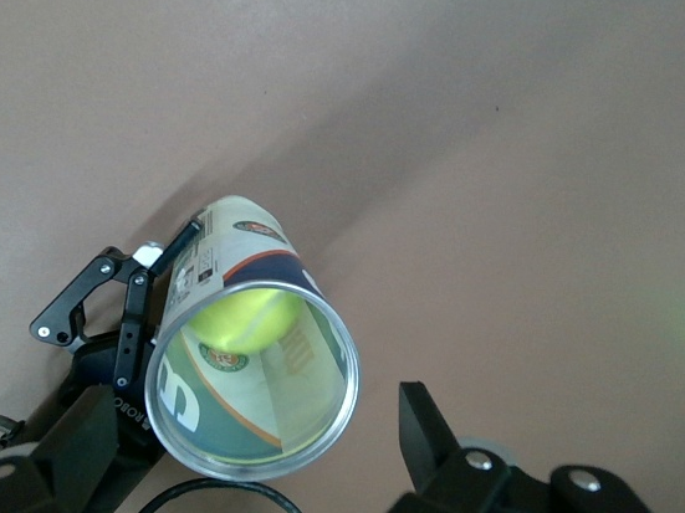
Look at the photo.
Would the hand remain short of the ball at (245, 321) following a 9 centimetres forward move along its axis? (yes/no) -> no
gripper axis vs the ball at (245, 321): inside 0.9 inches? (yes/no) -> yes
